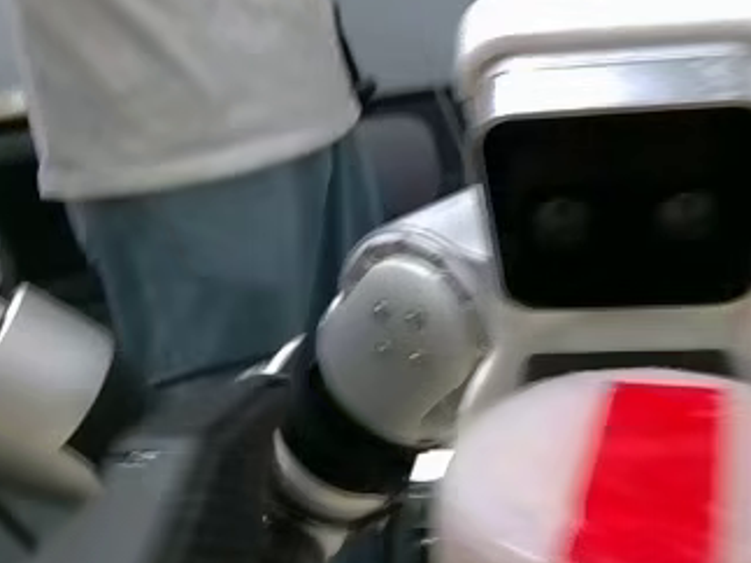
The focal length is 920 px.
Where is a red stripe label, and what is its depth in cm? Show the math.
Position in the image: (640, 557)
Edges: (569, 544), (717, 559)
Size in the image = sqrt((717 - 569)^2 + (559 - 544)^2) = 149 px
Physical size: about 1.2 cm
Distance = focal length * physical size / size in the image = 920 * 1.2 / 149 = 7.4 cm
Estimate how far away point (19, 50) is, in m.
0.899
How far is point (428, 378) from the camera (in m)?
0.267
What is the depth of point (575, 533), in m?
0.077
